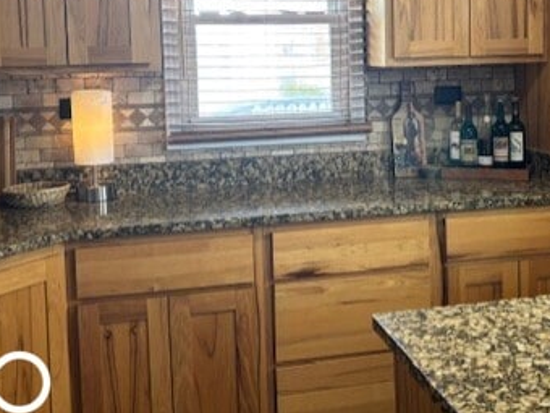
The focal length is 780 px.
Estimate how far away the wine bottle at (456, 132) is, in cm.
315.8
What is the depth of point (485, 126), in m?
3.166
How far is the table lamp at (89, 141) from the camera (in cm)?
274.2
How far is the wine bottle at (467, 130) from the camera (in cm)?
315.2
